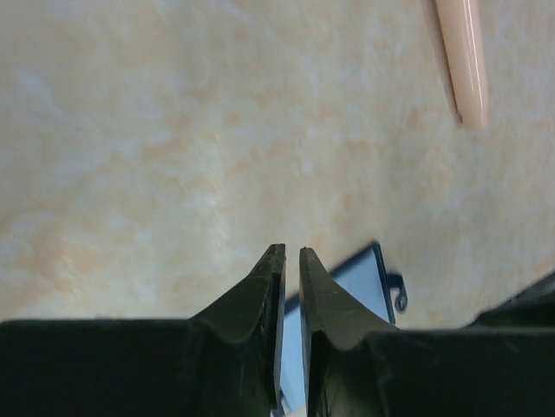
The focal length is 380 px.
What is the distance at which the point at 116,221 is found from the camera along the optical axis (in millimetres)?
233

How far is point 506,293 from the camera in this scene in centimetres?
54.1

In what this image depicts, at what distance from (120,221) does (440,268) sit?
0.358 meters

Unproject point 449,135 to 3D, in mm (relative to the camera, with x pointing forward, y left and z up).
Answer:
(400, -187, 79)

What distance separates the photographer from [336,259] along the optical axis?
33.9 centimetres

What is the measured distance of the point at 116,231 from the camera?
234 mm

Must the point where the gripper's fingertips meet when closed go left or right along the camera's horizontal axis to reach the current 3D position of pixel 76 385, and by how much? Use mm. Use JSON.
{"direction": "left", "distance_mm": 21}

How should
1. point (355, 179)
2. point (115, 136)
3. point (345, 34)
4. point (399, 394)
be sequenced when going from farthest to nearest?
point (355, 179) → point (345, 34) → point (115, 136) → point (399, 394)

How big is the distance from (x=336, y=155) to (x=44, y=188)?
21.2cm

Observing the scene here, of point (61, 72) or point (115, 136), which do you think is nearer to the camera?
point (61, 72)

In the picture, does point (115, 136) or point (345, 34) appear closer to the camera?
point (115, 136)

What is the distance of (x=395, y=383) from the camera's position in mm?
32

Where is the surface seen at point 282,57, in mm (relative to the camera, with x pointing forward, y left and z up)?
(275, -4, 110)

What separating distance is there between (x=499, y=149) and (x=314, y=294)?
1.527 ft

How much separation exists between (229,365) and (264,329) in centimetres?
3.5

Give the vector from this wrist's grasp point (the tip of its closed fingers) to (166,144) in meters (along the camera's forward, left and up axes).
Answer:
(0.092, 0.076, 0.060)

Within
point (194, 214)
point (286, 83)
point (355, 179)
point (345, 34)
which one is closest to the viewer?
point (194, 214)

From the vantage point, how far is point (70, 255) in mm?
223

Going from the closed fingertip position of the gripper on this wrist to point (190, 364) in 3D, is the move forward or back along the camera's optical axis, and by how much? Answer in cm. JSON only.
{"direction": "back", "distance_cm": 11.1}

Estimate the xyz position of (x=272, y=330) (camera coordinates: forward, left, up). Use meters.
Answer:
(0.101, 0.001, -0.033)

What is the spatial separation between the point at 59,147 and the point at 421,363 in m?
0.228

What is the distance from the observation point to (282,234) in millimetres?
302

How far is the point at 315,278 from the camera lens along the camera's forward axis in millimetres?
106

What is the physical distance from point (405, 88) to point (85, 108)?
273mm

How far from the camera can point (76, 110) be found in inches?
8.31

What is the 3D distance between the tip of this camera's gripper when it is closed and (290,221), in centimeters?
15.5
